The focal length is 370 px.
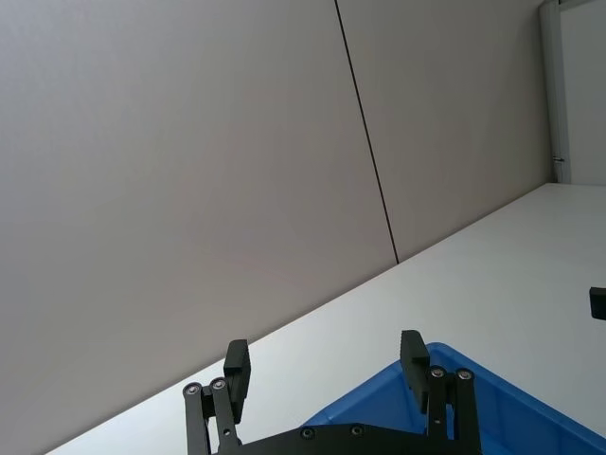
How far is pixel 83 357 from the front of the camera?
1.509 feet

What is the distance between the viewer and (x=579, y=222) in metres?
0.617

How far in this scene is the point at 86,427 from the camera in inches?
18.62

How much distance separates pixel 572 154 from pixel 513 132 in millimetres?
122

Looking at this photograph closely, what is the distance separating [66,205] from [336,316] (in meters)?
0.383

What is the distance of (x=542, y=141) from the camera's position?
77.5 centimetres

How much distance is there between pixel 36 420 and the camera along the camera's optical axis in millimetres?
446

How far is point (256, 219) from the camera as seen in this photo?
0.535 metres

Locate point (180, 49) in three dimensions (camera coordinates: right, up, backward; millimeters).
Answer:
(-155, 214, -461)

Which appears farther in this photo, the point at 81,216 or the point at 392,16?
the point at 392,16

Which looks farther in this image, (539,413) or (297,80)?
(297,80)

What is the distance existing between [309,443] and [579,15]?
0.810 m

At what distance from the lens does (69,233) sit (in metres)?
0.435

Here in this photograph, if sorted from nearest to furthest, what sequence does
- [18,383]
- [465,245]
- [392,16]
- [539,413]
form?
[539,413]
[18,383]
[392,16]
[465,245]

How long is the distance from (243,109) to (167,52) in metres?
0.114

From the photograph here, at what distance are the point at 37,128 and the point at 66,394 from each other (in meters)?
0.321

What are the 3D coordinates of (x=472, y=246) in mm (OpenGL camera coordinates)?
(292, -43, -645)

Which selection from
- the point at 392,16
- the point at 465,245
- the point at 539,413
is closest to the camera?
the point at 539,413

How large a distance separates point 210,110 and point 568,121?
668 millimetres

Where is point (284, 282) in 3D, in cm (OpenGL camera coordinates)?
(-3.1, -9.2, -57.1)

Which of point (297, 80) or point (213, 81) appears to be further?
point (297, 80)

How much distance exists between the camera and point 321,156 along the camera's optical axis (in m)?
0.565

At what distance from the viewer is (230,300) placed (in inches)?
21.16
